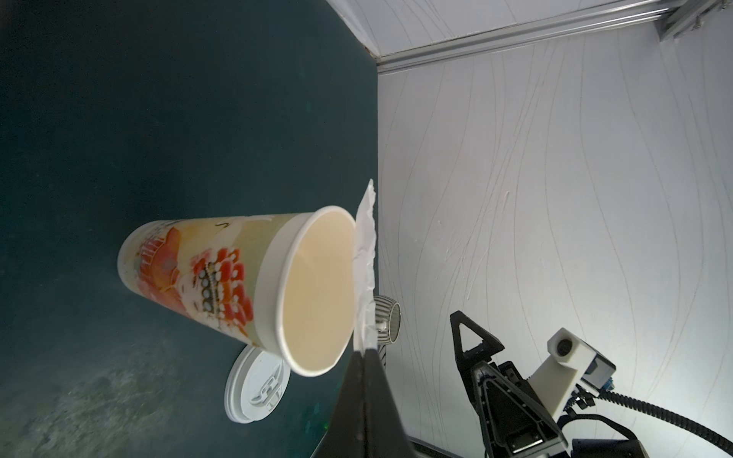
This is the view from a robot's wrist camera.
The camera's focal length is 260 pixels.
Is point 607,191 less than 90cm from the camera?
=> yes
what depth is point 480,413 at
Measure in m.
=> 0.248
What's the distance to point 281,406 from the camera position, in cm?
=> 36.1
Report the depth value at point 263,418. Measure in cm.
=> 33.3
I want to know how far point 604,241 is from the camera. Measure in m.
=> 0.528
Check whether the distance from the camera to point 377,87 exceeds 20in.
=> yes
